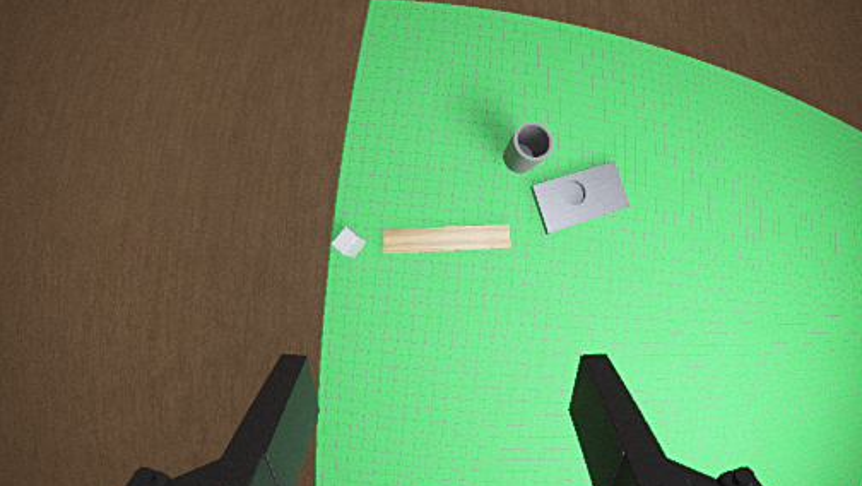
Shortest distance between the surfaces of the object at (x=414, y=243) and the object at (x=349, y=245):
1.6 centimetres
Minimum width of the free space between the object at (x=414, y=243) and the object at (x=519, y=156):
5.2 centimetres
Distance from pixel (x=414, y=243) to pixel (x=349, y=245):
7.9 centimetres
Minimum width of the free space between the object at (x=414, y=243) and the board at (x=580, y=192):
3.3 centimetres
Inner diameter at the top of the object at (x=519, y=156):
3.0 centimetres
